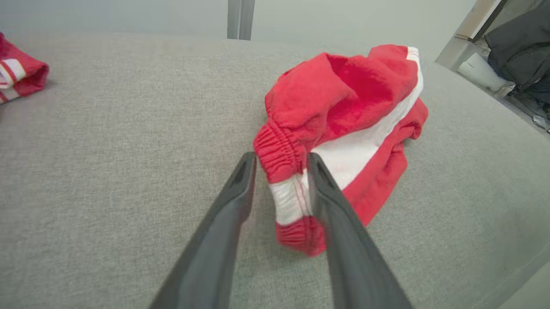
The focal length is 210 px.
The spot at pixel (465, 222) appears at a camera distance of 20.8cm.
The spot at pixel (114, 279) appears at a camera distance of 12.0cm.
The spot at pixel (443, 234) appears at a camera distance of 19.4cm.
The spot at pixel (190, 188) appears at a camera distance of 16.3cm.
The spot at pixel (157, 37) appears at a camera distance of 32.4cm.
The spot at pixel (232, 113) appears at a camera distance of 22.7cm.
